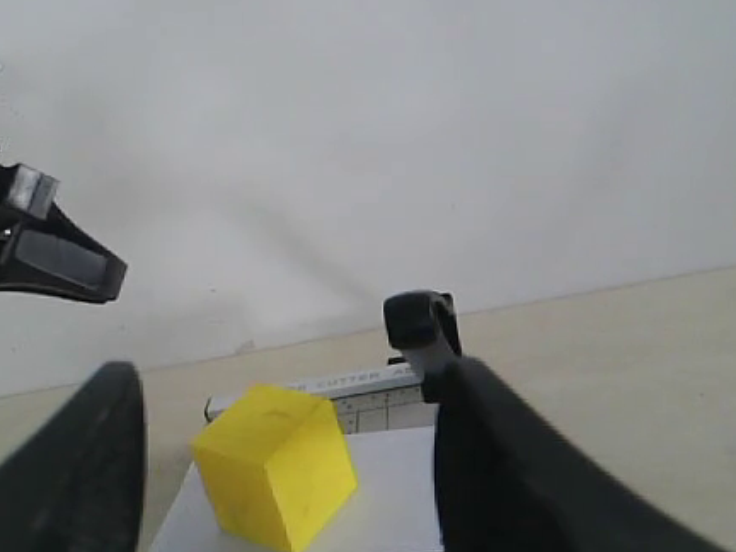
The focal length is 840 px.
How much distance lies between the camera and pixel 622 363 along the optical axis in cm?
63.2

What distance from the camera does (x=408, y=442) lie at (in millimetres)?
543

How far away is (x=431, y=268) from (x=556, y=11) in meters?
0.23

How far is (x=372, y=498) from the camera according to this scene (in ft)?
1.65

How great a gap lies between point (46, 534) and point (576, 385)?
573mm

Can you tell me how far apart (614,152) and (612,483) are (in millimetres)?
625

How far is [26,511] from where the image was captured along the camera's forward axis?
0.258 feet

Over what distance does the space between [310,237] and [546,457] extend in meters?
0.64

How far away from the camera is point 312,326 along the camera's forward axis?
0.77 meters

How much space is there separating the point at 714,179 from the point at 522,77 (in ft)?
0.57

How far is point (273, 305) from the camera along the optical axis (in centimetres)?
76.2

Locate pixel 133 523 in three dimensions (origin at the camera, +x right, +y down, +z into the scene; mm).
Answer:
(-31, 32, 112)

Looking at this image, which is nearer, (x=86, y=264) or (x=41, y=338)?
(x=86, y=264)

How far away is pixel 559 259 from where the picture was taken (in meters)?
0.73

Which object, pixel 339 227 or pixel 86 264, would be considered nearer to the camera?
pixel 86 264

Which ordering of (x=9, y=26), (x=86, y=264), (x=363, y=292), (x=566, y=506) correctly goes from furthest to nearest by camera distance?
(x=363, y=292) > (x=9, y=26) > (x=86, y=264) > (x=566, y=506)

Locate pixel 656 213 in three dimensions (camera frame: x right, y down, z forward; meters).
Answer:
(0.232, -0.052, 0.704)

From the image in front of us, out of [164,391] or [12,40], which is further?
[164,391]

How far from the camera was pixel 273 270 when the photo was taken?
745mm

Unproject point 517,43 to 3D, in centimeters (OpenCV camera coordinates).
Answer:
(11.4, -17.8, 64.2)

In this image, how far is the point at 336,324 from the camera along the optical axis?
767 millimetres

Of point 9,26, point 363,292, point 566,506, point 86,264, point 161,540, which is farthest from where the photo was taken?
point 363,292

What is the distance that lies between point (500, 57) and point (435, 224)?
0.491 ft
